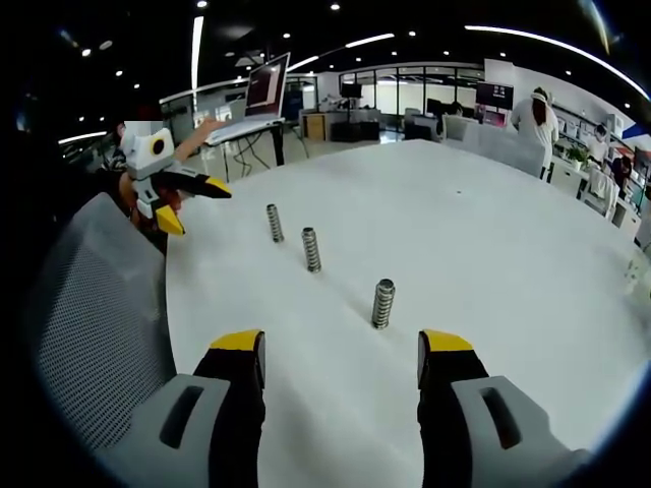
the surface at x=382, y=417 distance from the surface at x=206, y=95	6907mm.
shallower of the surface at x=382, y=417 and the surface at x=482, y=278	The surface at x=382, y=417.
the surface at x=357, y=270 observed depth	260mm.
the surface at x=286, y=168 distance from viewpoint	650mm.
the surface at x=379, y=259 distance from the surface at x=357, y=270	36mm.
